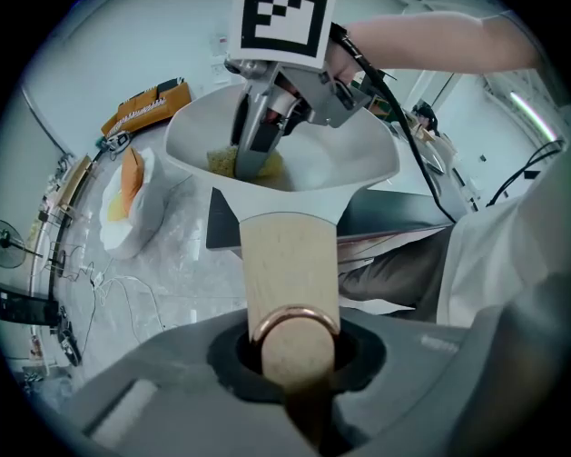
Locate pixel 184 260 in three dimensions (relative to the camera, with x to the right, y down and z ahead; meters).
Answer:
(-0.707, 0.220, 0.821)

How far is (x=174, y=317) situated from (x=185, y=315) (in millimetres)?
90

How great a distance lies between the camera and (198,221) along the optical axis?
947 millimetres

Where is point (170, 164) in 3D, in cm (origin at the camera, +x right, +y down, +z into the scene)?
(-125.2, -69.7, 115.6)

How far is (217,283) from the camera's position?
0.794 metres

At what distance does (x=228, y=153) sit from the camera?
139 mm

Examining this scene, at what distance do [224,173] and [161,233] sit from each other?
1174mm

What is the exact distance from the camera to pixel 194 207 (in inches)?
38.89

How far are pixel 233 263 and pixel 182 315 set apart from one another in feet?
1.674

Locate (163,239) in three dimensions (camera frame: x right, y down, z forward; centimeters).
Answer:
(-94.2, 7.9, 85.4)

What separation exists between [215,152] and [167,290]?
41.85 inches

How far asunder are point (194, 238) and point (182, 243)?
0.109 m

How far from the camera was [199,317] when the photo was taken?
692 mm

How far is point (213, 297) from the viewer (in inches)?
29.77

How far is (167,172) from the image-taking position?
3.653 ft

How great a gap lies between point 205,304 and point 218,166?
3.015 feet

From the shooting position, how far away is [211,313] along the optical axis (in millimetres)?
715

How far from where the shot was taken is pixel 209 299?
2.453 ft
